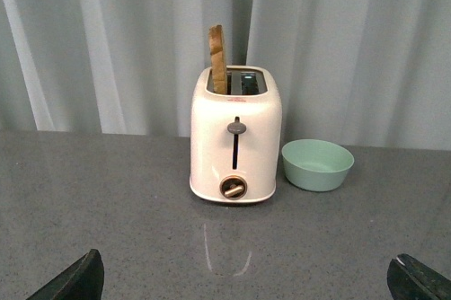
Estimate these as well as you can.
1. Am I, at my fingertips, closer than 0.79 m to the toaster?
Yes.
